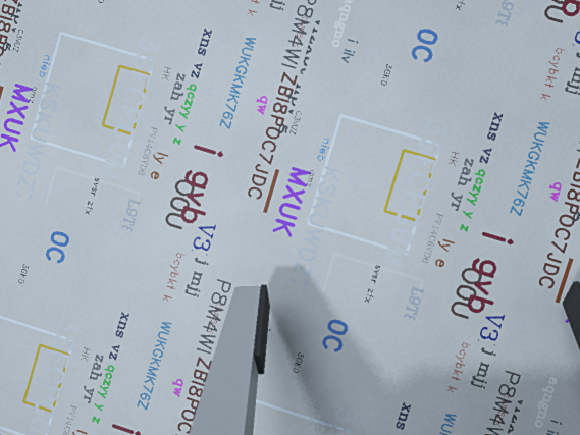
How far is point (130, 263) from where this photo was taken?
6.07 inches

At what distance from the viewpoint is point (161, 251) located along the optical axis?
0.153 metres

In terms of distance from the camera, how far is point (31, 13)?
0.518 ft

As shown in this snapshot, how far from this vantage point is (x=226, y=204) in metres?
0.151

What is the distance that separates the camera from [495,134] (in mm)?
141

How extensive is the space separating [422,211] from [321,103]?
4.1 centimetres

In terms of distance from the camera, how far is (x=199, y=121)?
0.497 ft

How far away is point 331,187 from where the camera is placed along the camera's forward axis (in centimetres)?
14.7

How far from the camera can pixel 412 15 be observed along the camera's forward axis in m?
0.143

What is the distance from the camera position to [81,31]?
0.512 feet

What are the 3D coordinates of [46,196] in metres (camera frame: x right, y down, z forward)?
(-0.071, -0.006, 0.158)

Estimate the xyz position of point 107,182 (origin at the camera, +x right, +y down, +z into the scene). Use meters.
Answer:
(-0.052, -0.010, 0.155)

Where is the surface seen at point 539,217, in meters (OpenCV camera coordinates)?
(0.069, 0.000, 0.139)
